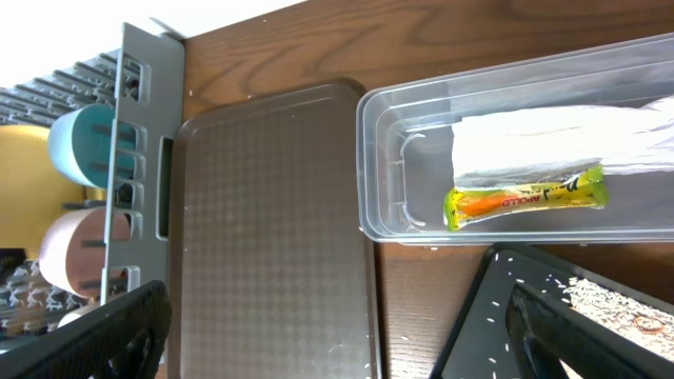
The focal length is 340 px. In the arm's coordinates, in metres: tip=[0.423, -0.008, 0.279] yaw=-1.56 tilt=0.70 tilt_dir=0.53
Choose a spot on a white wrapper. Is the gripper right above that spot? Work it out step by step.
White wrapper: at (558, 142)
Spot straight below the gripper: (441, 264)
Error right in the picture ≈ 0.108 m
Error up in the picture ≈ 0.112 m
Picture right, in the arm's axes = (cos(yaw), sin(yaw)) = (cos(-1.56), sin(-1.56)) = (0.011, -1.000)
Picture up, in the arm's axes = (-sin(yaw), cos(yaw)) = (1.000, 0.011)
Move = error right × picture right + error up × picture up = 0.108 × (0.011, -1.000) + 0.112 × (1.000, 0.011) = (0.113, -0.107) m
Target = tip + move = (0.423, -0.008) + (0.113, -0.107) = (0.536, -0.115) m
Distance to move = √(0.113² + (-0.107)²) = 0.156 m
Lined up (within 0.02 m)? 0.156 ≥ 0.02, so no
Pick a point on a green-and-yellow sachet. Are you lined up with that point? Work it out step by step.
Green-and-yellow sachet: at (527, 197)
Spot straight below the gripper: (441, 264)
Error right in the picture ≈ 0.080 m
Error up in the picture ≈ 0.063 m
Picture right, in the arm's axes = (cos(yaw), sin(yaw)) = (cos(-1.56), sin(-1.56)) = (0.011, -1.000)
Picture up, in the arm's axes = (-sin(yaw), cos(yaw)) = (1.000, 0.011)
Move = error right × picture right + error up × picture up = 0.080 × (0.011, -1.000) + 0.063 × (1.000, 0.011) = (0.064, -0.079) m
Target = tip + move = (0.423, -0.008) + (0.064, -0.079) = (0.487, -0.087) m
Distance to move = √(0.064² + (-0.079)²) = 0.102 m
Lined up (within 0.02 m)? 0.102 ≥ 0.02, so no
